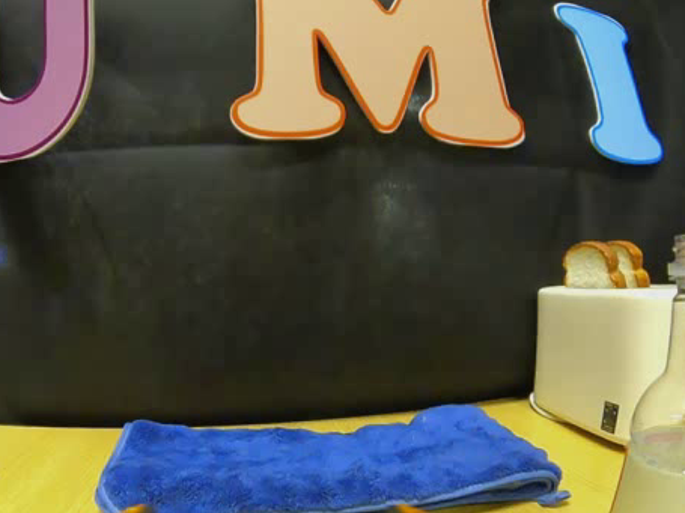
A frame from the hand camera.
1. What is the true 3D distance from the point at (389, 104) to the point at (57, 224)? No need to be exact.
39 centimetres
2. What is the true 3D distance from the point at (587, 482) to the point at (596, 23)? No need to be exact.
71 centimetres
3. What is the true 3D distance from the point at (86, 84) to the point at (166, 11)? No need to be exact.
17 centimetres
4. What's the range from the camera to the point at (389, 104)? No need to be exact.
51 centimetres
